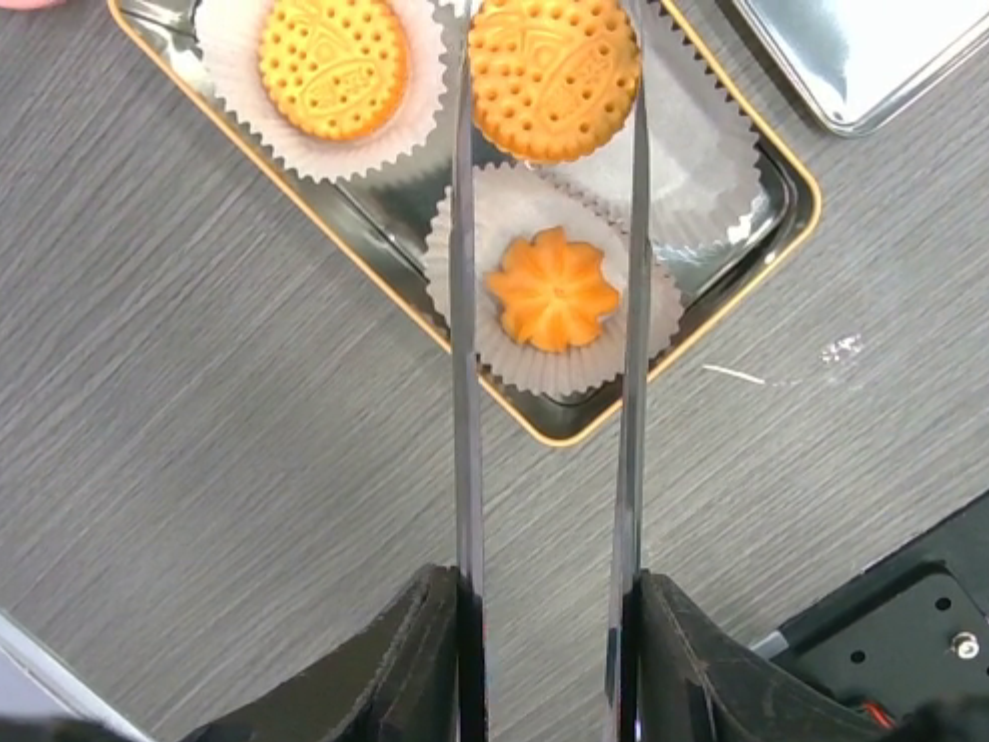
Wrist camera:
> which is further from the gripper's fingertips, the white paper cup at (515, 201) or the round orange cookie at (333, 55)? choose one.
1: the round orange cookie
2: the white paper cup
1
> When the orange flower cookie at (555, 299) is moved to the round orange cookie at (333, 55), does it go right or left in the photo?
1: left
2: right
1
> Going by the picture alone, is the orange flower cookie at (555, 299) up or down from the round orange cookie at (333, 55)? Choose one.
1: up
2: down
2
